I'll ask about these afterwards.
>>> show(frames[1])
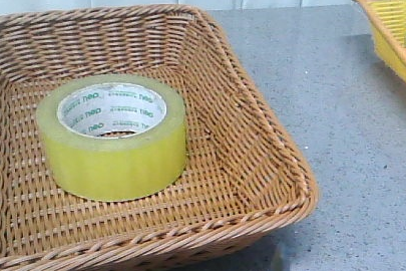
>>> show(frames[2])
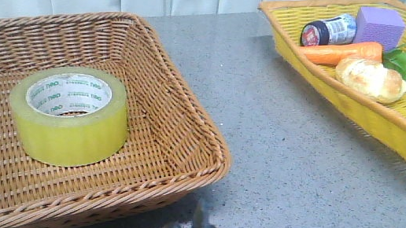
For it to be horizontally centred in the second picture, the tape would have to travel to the right.
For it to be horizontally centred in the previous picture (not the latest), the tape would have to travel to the right.
